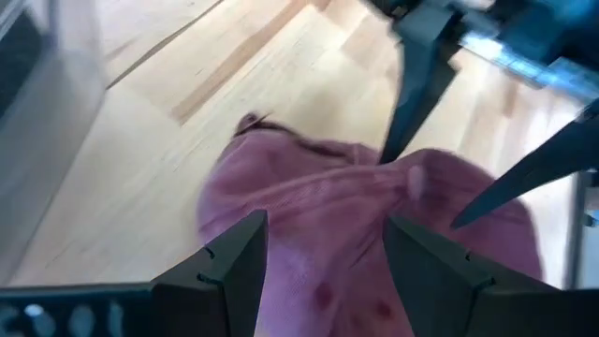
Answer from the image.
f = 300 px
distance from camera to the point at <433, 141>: 9.9 inches.
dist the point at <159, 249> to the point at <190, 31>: 5.6 inches.
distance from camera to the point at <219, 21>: 8.3 inches.
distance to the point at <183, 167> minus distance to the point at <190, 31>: -1.1 inches.
